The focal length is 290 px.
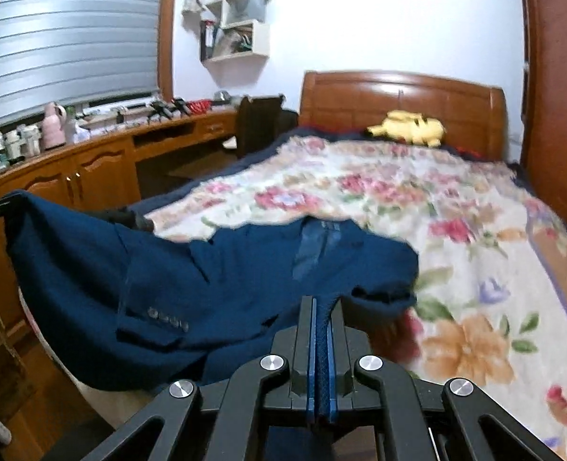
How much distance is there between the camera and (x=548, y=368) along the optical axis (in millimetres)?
254

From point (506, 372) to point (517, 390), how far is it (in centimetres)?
3.7

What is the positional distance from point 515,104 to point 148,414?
87.73 inches

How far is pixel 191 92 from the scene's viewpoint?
2.135m

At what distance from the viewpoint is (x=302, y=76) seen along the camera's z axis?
201.1 centimetres

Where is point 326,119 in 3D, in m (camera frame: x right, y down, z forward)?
(0.286, -0.780, 1.942)

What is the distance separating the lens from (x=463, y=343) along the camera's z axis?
1.152 feet

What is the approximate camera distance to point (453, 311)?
0.417 meters

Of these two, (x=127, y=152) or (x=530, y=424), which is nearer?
(x=530, y=424)

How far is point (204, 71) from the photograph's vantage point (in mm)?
2155

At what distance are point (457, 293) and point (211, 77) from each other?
248.6 cm

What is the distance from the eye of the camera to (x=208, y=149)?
1942 mm

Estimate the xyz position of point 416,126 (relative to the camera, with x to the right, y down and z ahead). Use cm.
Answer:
(78.0, -62.9, 153.9)

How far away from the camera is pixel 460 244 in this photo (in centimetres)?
60.0

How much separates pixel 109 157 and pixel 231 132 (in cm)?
102.4

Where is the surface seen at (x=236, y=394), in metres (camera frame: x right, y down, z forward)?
(-0.013, 0.040, 0.064)

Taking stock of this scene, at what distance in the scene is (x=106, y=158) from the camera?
122.4 centimetres

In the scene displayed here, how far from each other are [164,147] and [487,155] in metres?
1.992

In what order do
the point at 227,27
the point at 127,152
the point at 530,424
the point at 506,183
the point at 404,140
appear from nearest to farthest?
the point at 530,424, the point at 506,183, the point at 127,152, the point at 404,140, the point at 227,27

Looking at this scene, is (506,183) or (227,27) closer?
(506,183)

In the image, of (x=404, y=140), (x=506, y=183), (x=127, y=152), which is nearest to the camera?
(x=506, y=183)

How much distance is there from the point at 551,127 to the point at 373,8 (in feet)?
4.758

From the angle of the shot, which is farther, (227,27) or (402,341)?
(227,27)
